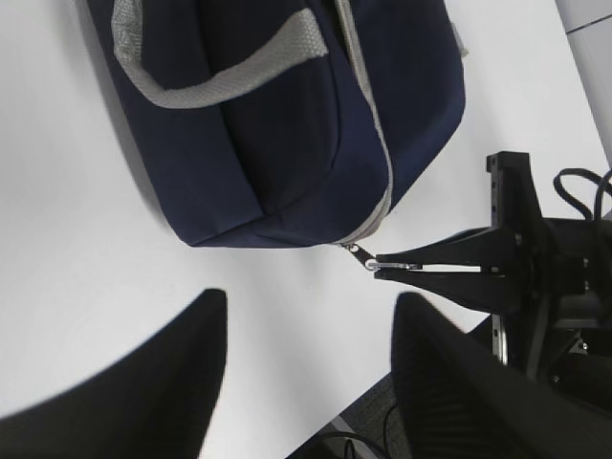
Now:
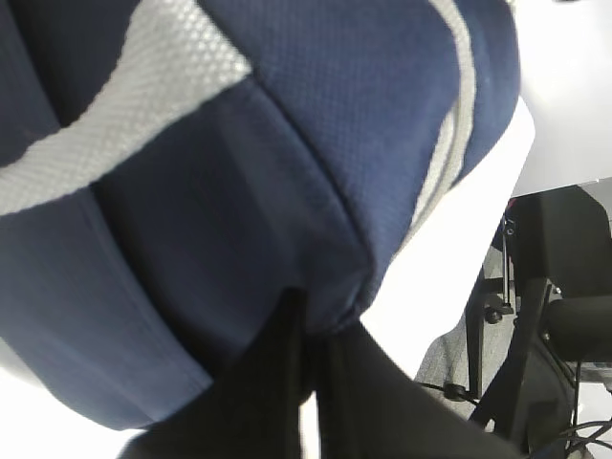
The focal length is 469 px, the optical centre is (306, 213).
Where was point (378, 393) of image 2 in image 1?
on the gripper
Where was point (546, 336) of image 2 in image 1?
[555, 379]
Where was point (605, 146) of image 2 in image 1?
out of view
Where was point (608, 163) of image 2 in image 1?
out of view
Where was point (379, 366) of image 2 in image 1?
on the gripper
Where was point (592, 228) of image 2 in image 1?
out of view
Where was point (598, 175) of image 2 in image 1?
out of view
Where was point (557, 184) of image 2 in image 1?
out of view
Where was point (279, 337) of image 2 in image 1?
on the gripper
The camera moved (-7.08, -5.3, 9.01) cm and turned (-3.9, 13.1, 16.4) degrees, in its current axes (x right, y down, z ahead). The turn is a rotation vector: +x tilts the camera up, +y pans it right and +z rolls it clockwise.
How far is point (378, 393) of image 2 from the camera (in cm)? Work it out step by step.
Same point in image 1: it moves with the camera, so can't triangulate
Estimated depth: about 7.2 cm
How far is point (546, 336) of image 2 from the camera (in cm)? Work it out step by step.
Same point in image 1: (555, 379)
Lens distortion: small
With the camera's turn undone = (555, 379) rotated by (3.9, -13.1, -16.4) degrees = (456, 277)
Disparity in x = 456 - 546 = -90 px
Pixels from centre = 456 - 306 = 150 px
Depth = (focal length * move right - pixels from centre * move ahead) / disparity = (469 * (-7.08) - 150 * 9.01) / (-90) = (-3320.52 - 1351.5) / (-90) = -4672.02 / (-90) = 51.9 cm
